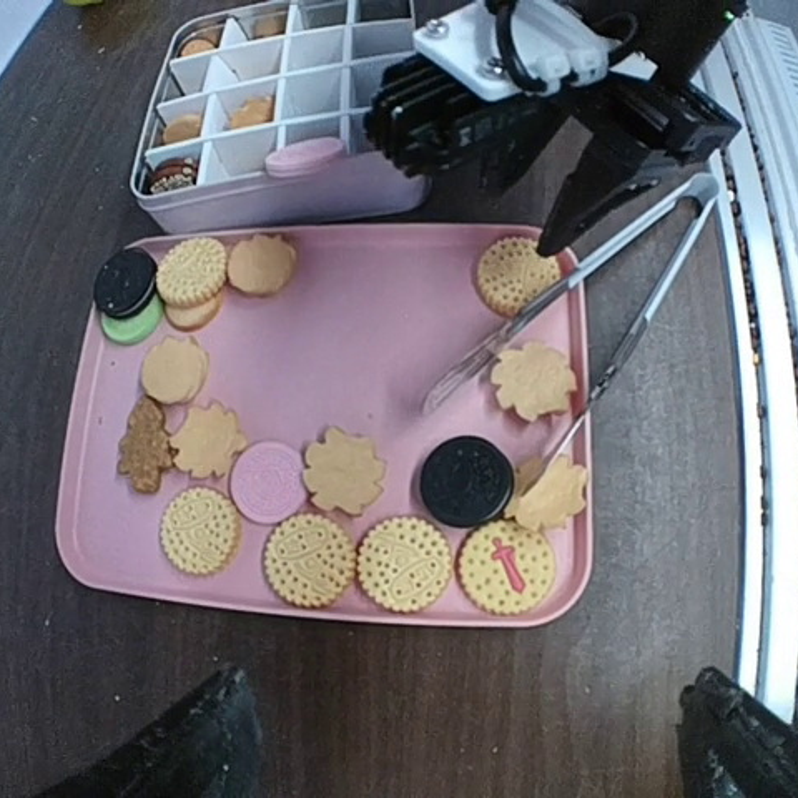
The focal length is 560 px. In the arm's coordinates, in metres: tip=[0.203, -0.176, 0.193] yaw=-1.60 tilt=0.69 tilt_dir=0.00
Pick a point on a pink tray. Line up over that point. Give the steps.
Pink tray: pixel (379, 311)
Going straight down, the gripper lands at: (479, 617)
Error right in the picture ≈ -0.056 m
Error up in the picture ≈ 0.164 m
Picture right, in the arm's axes = (cos(yaw), sin(yaw)) = (cos(-1.60), sin(-1.60)) = (-0.029, -1.000)
Picture up, in the arm's axes = (-sin(yaw), cos(yaw)) = (1.000, -0.029)
Move = error right * picture right + error up * picture up = -0.056 * (-0.029, -1.000) + 0.164 * (1.000, -0.029) = (0.166, 0.051) m
New position = tip + move = (0.203, -0.176) + (0.166, 0.051) = (0.369, -0.125) m
Length of the move = sqrt(0.166^2 + 0.051^2) = 0.174 m
Lined up before moving (within 0.02 m)? 0.174 >= 0.02, so no
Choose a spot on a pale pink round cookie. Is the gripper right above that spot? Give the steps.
Pale pink round cookie: pixel (270, 491)
Going straight down, the gripper lands at: (479, 617)
Error right in the picture ≈ -0.109 m
Error up in the picture ≈ 0.062 m
Picture right, in the arm's axes = (cos(yaw), sin(yaw)) = (cos(-1.60), sin(-1.60)) = (-0.029, -1.000)
Picture up, in the arm's axes = (-sin(yaw), cos(yaw)) = (1.000, -0.029)
Move = error right * picture right + error up * picture up = -0.109 * (-0.029, -1.000) + 0.062 * (1.000, -0.029) = (0.065, 0.107) m
New position = tip + move = (0.203, -0.176) + (0.065, 0.107) = (0.268, -0.069) m
Length of the move = sqrt(0.065^2 + 0.107^2) = 0.125 m
Lined up (within 0.02 m)? 0.125 >= 0.02, so no
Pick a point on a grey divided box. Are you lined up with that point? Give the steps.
Grey divided box: pixel (313, 57)
Going straight down, the gripper lands at: (479, 617)
Error right in the picture ≈ -0.111 m
Error up in the picture ≈ 0.349 m
Picture right, in the arm's axes = (cos(yaw), sin(yaw)) = (cos(-1.60), sin(-1.60)) = (-0.029, -1.000)
Picture up, in the arm's axes = (-sin(yaw), cos(yaw)) = (1.000, -0.029)
Move = error right * picture right + error up * picture up = -0.111 * (-0.029, -1.000) + 0.349 * (1.000, -0.029) = (0.352, 0.101) m
New position = tip + move = (0.203, -0.176) + (0.352, 0.101) = (0.555, -0.075) m
Length of the move = sqrt(0.352^2 + 0.101^2) = 0.366 m
Lined up (within 0.02 m)? 0.366 >= 0.02, so no
